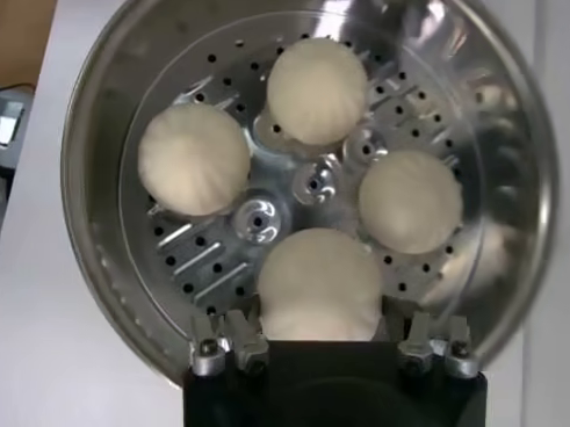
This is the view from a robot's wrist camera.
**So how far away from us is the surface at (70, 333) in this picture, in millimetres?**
402 mm

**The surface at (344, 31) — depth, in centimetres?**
30.0 cm

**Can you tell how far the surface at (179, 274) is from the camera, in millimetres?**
277 mm

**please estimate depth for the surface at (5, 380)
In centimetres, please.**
39.2 cm

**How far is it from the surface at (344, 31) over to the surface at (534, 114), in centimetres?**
15.3 cm

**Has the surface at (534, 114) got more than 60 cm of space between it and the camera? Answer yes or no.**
No

